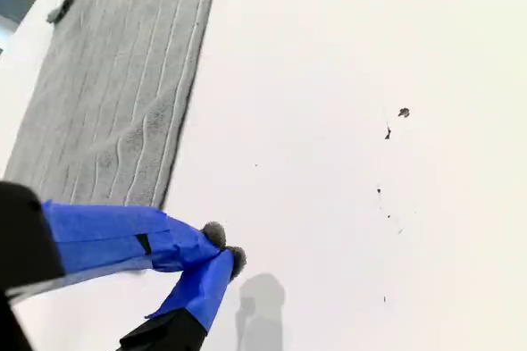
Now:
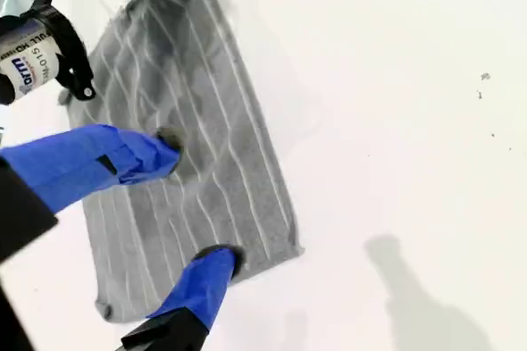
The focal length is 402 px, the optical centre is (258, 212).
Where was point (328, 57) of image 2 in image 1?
[270, 51]
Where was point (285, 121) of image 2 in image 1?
[203, 105]
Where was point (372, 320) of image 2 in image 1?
out of view
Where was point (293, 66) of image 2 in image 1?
[238, 49]
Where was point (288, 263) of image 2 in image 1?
hidden
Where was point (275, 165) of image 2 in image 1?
[173, 149]
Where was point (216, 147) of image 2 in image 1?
[138, 109]
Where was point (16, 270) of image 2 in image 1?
out of view
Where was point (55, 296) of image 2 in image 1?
out of view
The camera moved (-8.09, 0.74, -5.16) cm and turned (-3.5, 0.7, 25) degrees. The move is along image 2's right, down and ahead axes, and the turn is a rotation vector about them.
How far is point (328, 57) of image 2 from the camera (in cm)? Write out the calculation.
Same point in image 1: (270, 51)
Lens distortion: small
With the camera's turn undone = (270, 51) rotated by (3.5, -0.7, -25) degrees = (189, 34)
Parallax in x = 189 − 328 = -139 px
Pixels from centre = 189 − 258 = -69 px
Depth = (focal length × move right − pixels from centre × move ahead) ÷ parallax = (402 × (-8.09) − (-69) × (-5.16)) ÷ (-139) = (-3252.18 − 356.04) ÷ (-139) = -3608.22 ÷ (-139) = 26.0 cm
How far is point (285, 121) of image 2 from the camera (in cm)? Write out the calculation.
Same point in image 1: (203, 105)
Lens distortion: small
With the camera's turn undone = (203, 105) rotated by (3.5, -0.7, -25) degrees = (151, 114)
Parallax in x = 151 − 285 = -134 px
Pixels from centre = 151 − 258 = -107 px
Depth = (focal length × move right − pixels from centre × move ahead) ÷ parallax = (402 × (-8.09) − (-107) × (-5.16)) ÷ (-134) = (-3252.18 − 552.12) ÷ (-134) = -3804.3 ÷ (-134) = 28.4 cm
